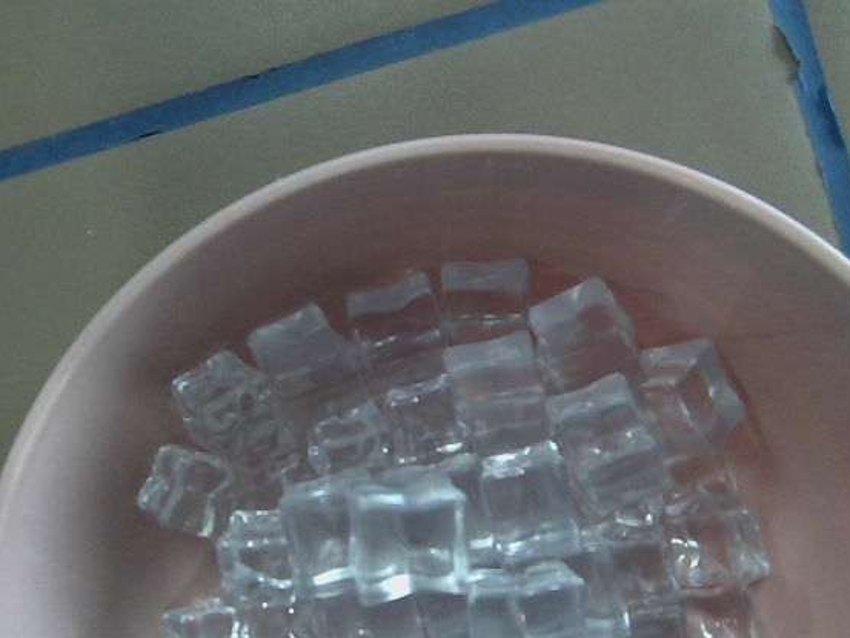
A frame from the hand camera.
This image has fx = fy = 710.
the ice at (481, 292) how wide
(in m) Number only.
0.023

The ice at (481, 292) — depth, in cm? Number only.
18.7

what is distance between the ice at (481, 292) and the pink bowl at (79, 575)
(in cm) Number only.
12.0

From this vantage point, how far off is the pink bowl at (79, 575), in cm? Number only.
16.5

